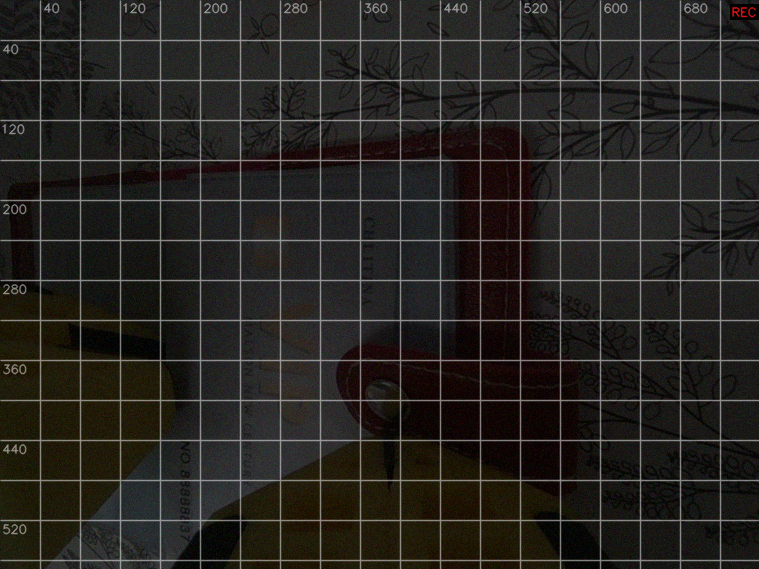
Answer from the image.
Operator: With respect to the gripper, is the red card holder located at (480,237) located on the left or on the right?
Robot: Hmm, right.
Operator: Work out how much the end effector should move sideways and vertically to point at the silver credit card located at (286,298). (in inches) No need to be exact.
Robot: Jog 1 inch left and 1 inch up.
